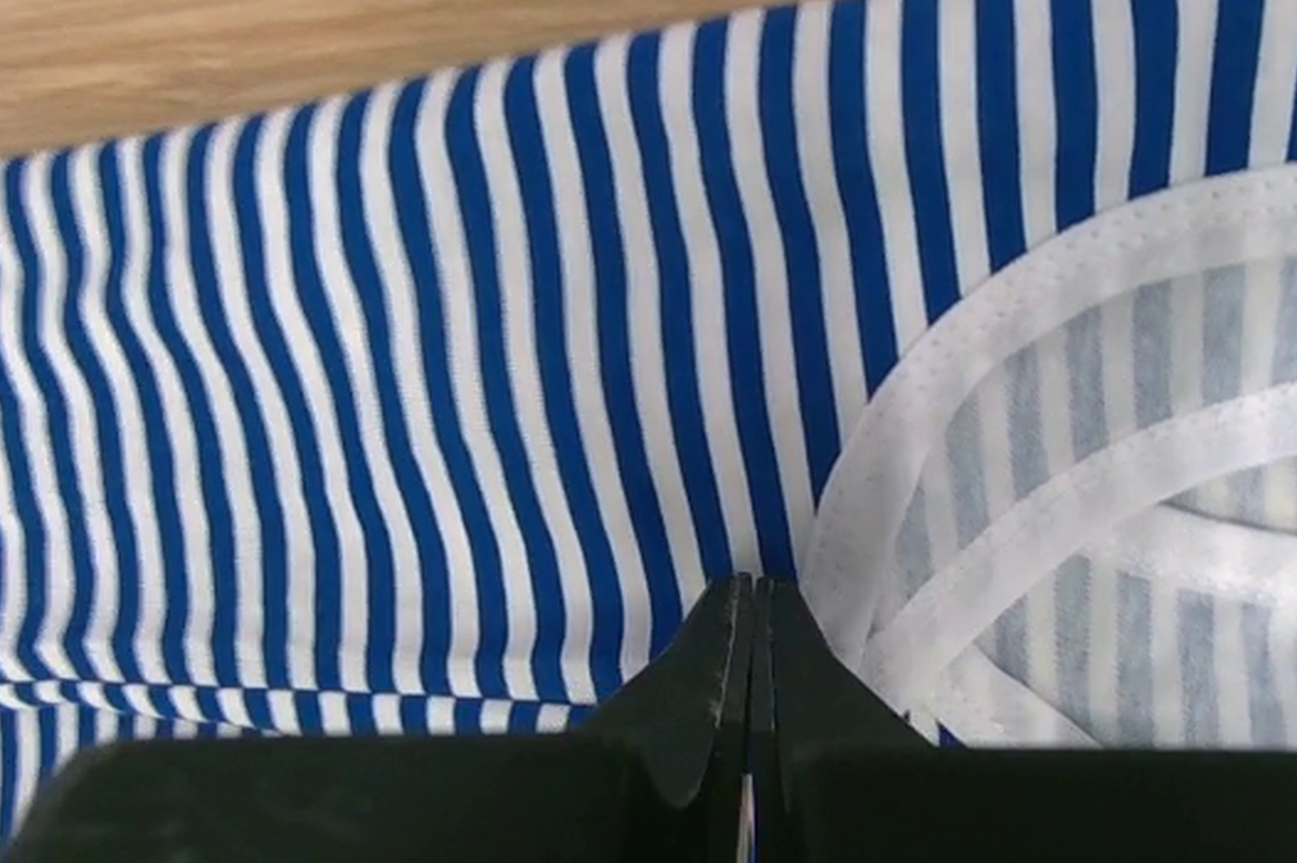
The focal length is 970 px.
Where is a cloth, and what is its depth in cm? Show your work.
Pixel: (390, 398)
Edge pixels: (691, 26), (801, 565)
Size in pixels = sqrt((801 - 691)^2 + (565 - 26)^2) = 550 px
Real size: about 8.2 cm
Depth = focal length * real size / size in pixels = 970 * 8.2 / 550 = 14.5 cm
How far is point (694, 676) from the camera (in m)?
0.10
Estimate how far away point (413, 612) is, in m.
0.16
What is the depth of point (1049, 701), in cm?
15.3
